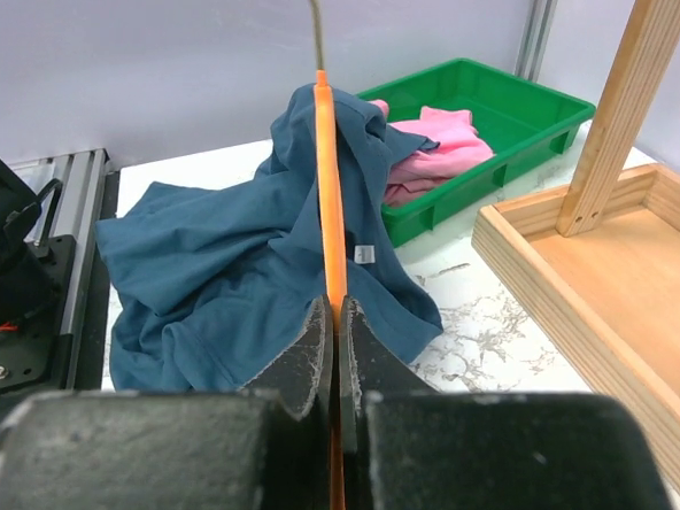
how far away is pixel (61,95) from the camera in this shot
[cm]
62.0 cm
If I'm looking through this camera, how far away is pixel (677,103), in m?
0.562 m
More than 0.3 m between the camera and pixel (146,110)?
Yes
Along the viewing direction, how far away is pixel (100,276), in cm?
49.1 cm
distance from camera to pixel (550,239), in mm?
488 mm
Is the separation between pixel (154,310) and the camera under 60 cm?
Yes
